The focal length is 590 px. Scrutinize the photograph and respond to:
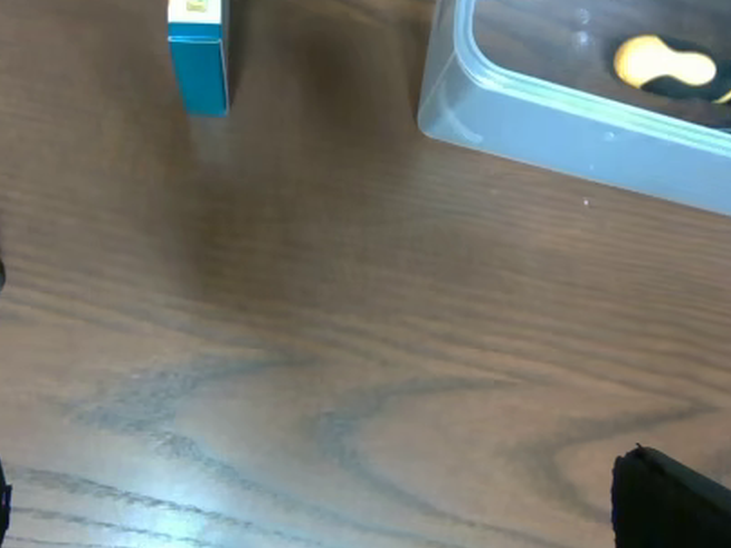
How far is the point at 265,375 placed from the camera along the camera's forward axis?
0.286m

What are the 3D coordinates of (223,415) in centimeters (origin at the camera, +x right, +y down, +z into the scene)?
(-6.9, 6.8, 28.0)

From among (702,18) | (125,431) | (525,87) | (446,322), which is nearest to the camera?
(525,87)

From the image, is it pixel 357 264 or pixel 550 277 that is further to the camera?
pixel 550 277

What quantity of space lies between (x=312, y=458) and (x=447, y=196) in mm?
151

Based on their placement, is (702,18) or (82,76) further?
(702,18)

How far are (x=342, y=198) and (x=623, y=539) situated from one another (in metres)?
0.228

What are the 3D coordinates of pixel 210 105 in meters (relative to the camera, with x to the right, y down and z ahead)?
(-0.076, -0.082, 0.281)

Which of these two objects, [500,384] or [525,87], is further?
[500,384]

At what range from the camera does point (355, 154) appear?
307mm

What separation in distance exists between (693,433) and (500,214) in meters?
0.159

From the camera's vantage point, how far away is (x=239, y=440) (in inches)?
11.04

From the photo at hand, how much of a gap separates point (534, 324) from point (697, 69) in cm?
15.4

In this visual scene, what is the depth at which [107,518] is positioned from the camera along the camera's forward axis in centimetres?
26.4

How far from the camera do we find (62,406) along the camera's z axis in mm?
265

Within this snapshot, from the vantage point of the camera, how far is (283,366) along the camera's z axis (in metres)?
0.288

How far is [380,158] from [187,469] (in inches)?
7.20

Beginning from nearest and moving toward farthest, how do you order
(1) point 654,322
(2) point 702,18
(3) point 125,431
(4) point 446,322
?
1. (3) point 125,431
2. (4) point 446,322
3. (1) point 654,322
4. (2) point 702,18

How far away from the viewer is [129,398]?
27.2 centimetres

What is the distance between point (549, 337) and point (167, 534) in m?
0.215

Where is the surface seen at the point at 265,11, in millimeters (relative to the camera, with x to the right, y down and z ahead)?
(-53, -139, 306)

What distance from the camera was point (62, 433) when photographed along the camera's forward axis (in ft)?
0.867

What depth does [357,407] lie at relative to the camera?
0.963 ft
